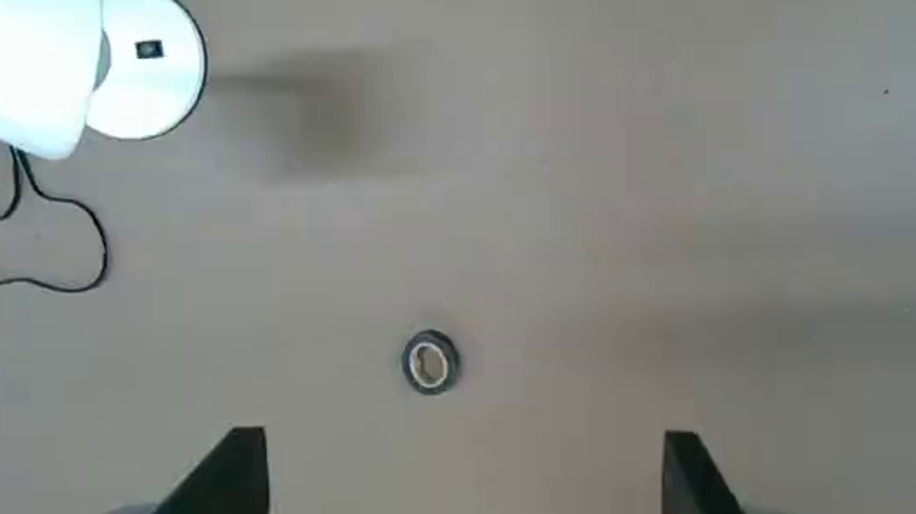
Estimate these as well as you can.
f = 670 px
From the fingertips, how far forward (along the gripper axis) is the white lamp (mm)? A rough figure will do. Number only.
188
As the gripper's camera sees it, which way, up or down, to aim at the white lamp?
up
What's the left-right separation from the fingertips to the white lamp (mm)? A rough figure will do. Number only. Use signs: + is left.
218
